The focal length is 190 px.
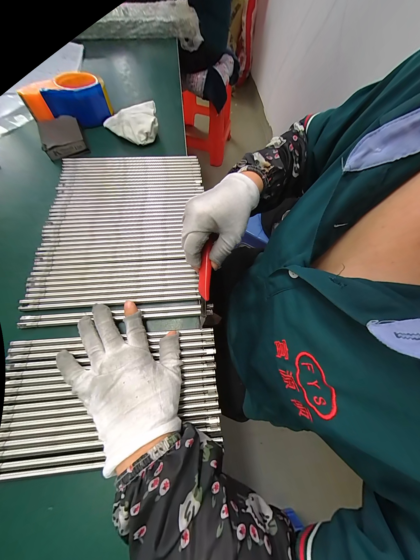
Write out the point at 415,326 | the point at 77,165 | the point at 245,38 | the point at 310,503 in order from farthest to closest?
the point at 245,38, the point at 310,503, the point at 77,165, the point at 415,326

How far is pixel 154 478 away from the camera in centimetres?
14.4

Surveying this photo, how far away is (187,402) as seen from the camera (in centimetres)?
22.2

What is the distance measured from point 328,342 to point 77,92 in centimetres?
53.6

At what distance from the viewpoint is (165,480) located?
14.2 centimetres

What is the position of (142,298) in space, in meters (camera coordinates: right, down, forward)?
(-0.127, 0.035, 0.369)

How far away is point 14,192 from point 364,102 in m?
0.510

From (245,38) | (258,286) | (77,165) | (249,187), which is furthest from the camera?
(245,38)

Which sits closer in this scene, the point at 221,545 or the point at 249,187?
the point at 221,545

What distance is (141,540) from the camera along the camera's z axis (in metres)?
0.134

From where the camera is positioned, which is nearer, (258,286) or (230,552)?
(230,552)

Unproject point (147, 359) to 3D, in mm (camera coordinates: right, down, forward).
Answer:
(-70, 88, 217)

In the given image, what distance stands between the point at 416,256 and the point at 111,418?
26.8 cm

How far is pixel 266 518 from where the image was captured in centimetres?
16.1

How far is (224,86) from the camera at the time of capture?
105.0cm

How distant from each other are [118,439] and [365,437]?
0.190 meters

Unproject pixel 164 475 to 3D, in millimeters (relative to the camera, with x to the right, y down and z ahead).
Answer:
(-34, 146, 145)

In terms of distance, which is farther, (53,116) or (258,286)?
(53,116)

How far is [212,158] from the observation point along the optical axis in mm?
1344

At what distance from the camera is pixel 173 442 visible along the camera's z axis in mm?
168

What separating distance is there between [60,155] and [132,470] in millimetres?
477

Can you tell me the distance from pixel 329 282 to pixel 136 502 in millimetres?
208

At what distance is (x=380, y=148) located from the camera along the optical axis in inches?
5.38
